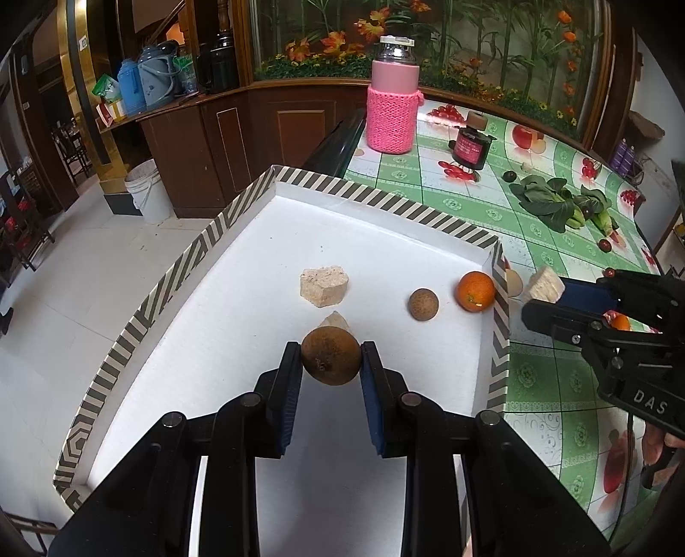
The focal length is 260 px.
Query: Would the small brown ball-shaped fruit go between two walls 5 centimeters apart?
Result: Yep.
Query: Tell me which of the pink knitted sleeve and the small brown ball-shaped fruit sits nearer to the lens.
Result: The small brown ball-shaped fruit.
